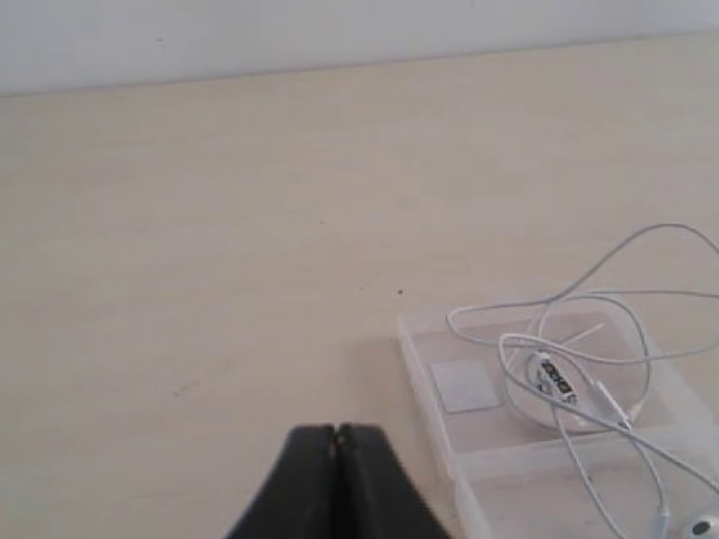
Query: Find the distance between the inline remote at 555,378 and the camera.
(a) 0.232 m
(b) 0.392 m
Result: b
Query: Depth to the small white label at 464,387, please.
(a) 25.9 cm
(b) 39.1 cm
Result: b
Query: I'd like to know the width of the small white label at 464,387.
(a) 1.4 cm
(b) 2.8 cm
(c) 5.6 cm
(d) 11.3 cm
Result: b
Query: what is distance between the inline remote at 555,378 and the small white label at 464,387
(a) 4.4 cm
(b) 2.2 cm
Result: a
